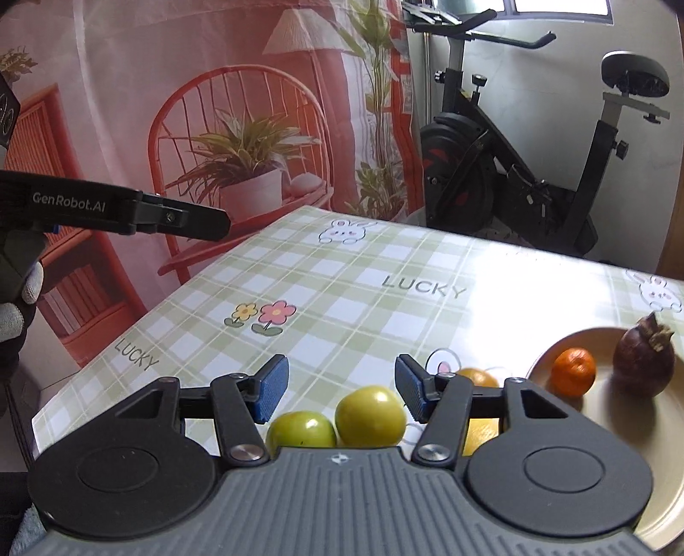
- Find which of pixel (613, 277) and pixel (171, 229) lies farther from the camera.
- Pixel (613, 277).
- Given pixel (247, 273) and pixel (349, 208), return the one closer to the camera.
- Pixel (247, 273).
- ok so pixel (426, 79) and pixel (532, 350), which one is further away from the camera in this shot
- Pixel (426, 79).
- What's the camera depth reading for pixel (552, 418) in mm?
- Approximately 64 mm.
